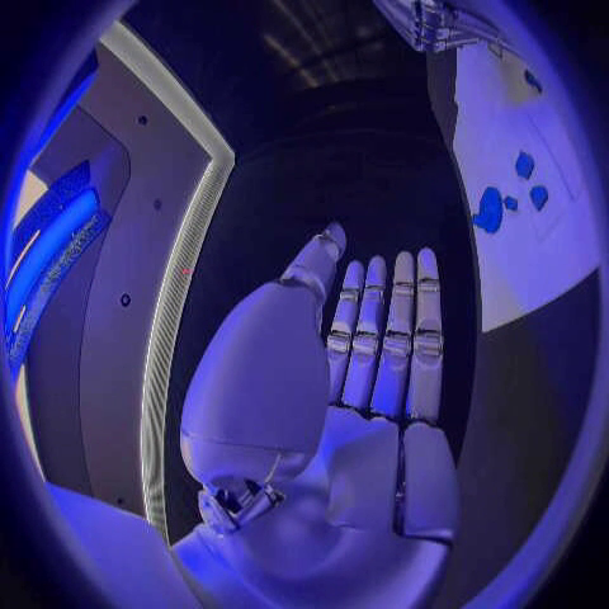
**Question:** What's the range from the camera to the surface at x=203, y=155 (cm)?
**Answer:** 139.0 cm.

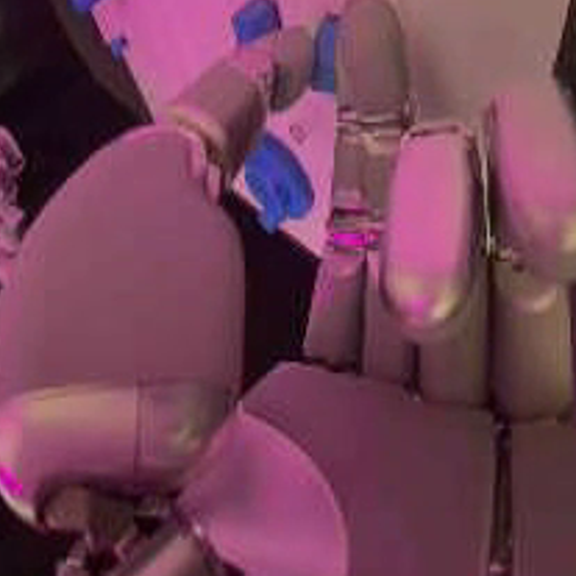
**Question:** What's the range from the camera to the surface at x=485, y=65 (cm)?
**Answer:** 9.9 cm.

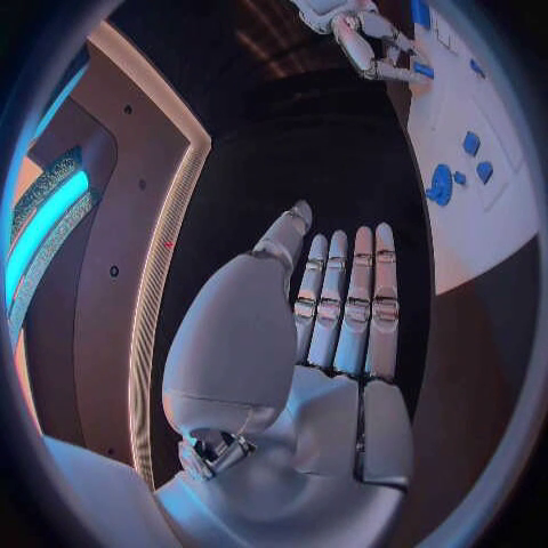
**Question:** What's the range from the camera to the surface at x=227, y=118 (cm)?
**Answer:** 139.1 cm.

